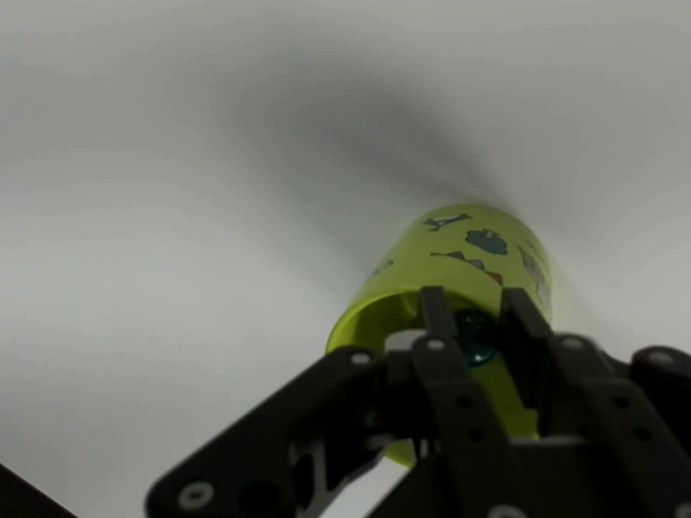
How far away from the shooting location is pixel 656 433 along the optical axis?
86 millimetres

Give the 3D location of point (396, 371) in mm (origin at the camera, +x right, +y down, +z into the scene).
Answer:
(12, 27, 125)

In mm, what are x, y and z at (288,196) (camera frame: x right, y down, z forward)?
(-31, -35, 294)

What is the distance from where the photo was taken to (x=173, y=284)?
35.3cm

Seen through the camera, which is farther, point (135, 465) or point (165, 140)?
point (135, 465)

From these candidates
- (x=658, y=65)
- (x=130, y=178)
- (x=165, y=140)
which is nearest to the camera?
(x=658, y=65)

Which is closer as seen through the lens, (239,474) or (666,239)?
(239,474)

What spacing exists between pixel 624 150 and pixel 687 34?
0.160 feet

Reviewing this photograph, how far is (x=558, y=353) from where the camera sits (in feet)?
0.398

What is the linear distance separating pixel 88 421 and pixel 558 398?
44.2 centimetres

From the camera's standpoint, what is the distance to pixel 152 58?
0.288m

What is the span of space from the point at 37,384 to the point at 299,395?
432 mm

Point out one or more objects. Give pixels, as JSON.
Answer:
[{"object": "green marker", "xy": [476, 347]}]

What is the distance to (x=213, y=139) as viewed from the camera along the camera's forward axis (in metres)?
0.296

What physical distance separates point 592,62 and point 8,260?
1.314ft

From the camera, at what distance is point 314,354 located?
1.105 ft

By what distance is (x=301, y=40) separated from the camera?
25.5cm

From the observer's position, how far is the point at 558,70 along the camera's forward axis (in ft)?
0.721
